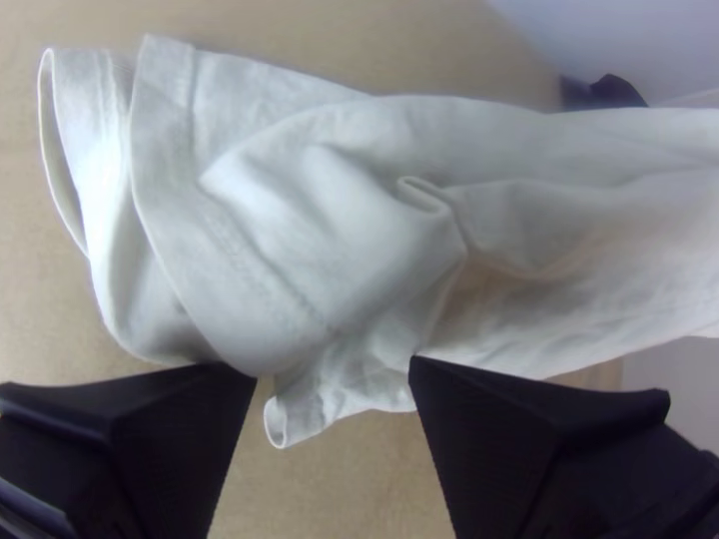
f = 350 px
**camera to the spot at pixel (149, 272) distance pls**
3.6 inches

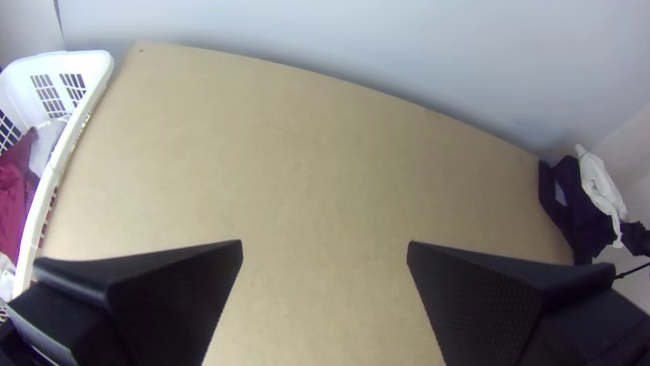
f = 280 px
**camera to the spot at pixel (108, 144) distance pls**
11.8 inches

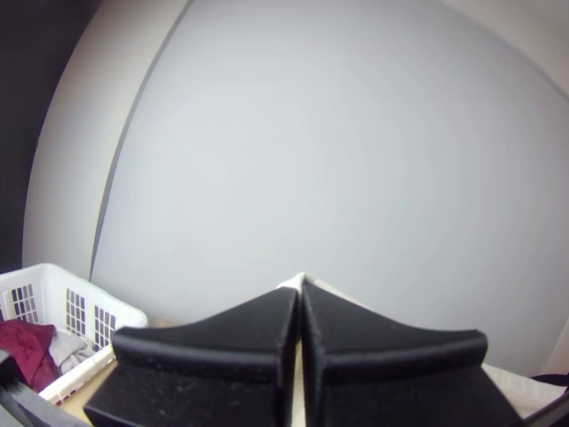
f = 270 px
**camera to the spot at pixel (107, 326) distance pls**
21.3 inches

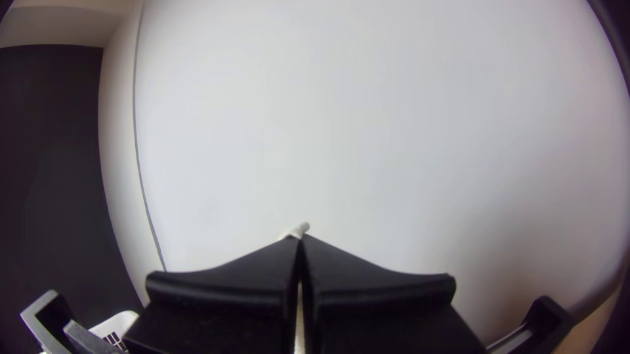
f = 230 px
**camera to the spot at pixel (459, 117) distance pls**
10.7 inches

